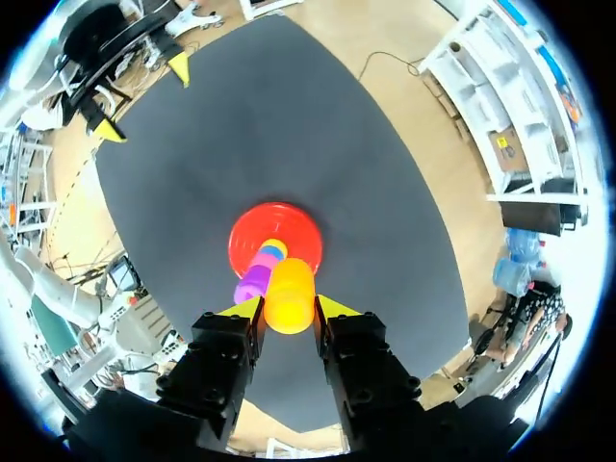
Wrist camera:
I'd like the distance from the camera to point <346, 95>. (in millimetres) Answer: 347mm
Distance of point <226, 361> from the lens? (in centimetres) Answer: 6.8cm
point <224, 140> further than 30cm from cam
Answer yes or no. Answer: Yes
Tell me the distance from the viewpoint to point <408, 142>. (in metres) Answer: 1.035m
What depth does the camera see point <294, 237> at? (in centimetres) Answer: 34.9cm
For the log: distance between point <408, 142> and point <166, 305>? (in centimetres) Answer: 137.6cm
